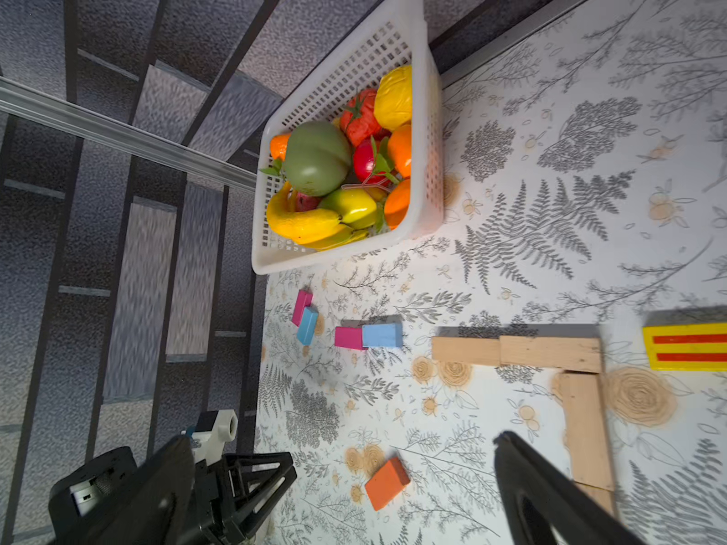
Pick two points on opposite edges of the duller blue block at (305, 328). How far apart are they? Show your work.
Actual size ~ 6.1 cm
Edges: (302, 344), (311, 309)
Apparent size = sqrt((311 - 302)**2 + (344 - 309)**2) = 36 px
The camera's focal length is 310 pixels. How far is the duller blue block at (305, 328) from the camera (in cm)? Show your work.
Depth = focal length * actual size / apparent size = 310 * 6.1 / 36 = 52.5 cm
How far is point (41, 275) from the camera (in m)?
0.514
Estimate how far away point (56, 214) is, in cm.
53.5
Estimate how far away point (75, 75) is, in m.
0.480
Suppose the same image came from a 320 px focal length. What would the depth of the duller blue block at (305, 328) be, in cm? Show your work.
Depth = focal length * actual size / apparent size = 320 * 6.1 / 36 = 54.2 cm
